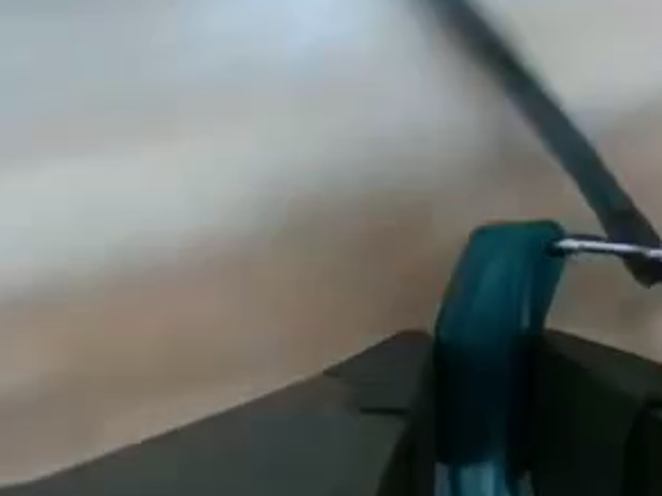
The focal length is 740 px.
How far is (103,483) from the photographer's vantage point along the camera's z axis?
0.140 feet

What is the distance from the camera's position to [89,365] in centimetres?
11.7

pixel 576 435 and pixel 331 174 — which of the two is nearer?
pixel 576 435

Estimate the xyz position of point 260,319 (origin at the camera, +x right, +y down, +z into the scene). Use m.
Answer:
(-0.011, 0.011, 0.116)

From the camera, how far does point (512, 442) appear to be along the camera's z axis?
0.09 meters

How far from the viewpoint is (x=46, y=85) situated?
0.368 ft

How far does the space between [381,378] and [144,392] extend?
2.30 inches

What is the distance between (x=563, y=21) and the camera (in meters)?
0.11

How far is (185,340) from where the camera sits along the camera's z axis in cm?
11.6

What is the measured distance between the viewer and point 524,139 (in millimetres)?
112

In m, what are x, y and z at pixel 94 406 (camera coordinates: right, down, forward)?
(-0.036, 0.024, 0.117)

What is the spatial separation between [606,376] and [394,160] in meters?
0.06

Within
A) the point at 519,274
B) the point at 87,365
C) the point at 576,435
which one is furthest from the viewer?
the point at 87,365

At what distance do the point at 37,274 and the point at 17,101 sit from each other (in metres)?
0.03

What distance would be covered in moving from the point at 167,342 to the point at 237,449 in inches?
2.76

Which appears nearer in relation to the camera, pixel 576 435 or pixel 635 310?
pixel 576 435

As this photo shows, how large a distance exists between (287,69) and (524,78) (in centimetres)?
3.6

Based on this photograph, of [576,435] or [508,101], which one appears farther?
[508,101]

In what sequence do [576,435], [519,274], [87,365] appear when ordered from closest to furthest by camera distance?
1. [576,435]
2. [519,274]
3. [87,365]

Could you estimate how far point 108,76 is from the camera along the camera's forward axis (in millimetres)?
112

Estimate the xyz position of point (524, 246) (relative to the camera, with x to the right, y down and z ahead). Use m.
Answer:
(0.026, 0.000, 0.097)

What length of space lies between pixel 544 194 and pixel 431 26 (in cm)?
3.1

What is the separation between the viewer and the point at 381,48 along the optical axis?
0.11m
